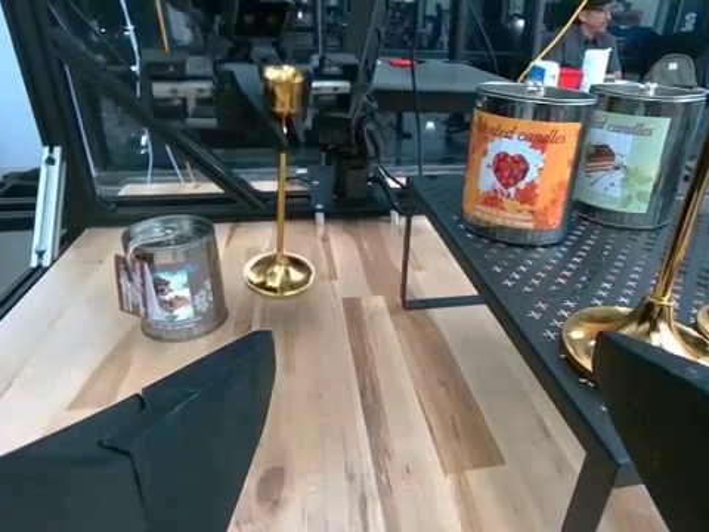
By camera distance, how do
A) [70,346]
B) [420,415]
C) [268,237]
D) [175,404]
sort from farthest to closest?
[268,237], [70,346], [420,415], [175,404]

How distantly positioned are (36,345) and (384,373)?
0.31 metres

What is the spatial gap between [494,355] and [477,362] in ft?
0.06

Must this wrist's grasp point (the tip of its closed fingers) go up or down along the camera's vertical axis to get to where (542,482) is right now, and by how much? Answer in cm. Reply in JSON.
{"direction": "down", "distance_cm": 12.2}

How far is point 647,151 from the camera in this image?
0.30 metres

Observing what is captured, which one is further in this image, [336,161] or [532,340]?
[336,161]

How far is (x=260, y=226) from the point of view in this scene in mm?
673

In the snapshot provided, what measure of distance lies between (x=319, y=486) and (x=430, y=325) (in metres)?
0.20

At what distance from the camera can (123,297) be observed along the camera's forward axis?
1.380ft

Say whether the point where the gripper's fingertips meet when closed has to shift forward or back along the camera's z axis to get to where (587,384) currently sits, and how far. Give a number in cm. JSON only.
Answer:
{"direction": "forward", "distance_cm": 7.5}

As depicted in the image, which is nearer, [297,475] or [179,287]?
[297,475]

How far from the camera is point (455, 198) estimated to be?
0.38 metres

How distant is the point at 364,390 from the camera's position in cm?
38.0

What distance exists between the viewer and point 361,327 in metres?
0.46

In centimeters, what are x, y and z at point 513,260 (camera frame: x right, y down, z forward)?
(9.6, -0.3, 28.1)

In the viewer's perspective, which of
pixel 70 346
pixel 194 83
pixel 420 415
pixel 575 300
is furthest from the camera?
pixel 70 346

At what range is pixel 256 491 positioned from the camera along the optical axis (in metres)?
0.30

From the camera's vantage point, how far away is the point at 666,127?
0.968ft

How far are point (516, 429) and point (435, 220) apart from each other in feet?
0.54

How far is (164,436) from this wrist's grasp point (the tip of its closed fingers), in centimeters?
6.2

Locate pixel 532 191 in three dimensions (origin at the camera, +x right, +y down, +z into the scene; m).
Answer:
(0.108, -0.045, 0.280)

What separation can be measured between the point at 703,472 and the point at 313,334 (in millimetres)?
391

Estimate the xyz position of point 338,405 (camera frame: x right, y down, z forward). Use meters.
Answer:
(-0.011, 0.106, 0.367)

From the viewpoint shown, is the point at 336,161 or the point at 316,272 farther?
the point at 336,161

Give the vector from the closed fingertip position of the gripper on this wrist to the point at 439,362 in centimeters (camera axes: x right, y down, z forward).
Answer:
(5.4, 6.5, 30.3)

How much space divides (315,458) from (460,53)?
1.52 meters

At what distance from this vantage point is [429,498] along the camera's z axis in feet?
0.96
